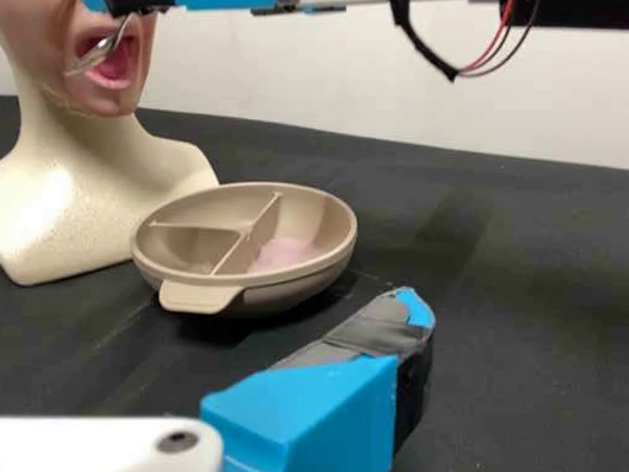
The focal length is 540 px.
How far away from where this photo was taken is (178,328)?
387mm

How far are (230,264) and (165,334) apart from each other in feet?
0.217

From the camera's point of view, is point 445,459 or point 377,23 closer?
point 445,459

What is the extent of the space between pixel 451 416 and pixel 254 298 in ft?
0.470

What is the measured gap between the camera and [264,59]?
803mm

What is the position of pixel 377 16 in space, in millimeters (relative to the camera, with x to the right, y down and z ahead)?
(82, -284, 702)

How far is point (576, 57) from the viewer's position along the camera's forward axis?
601mm

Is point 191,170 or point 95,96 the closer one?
point 95,96

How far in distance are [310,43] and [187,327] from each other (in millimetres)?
507

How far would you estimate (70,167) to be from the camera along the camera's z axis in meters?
0.471

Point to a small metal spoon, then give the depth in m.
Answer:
(92, 55), 0.376 m

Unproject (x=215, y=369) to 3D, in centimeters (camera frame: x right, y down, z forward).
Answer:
(-6.3, 8.6, 34.7)

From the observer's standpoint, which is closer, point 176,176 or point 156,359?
point 156,359

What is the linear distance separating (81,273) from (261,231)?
0.154m

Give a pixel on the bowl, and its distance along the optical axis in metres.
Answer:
(252, 240), 0.437 metres

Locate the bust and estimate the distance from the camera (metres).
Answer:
(68, 199), 0.466 metres

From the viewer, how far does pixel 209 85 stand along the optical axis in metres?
0.872

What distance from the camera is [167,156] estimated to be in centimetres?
53.7

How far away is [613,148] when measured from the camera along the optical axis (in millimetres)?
613

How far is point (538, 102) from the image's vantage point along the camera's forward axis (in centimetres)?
63.6
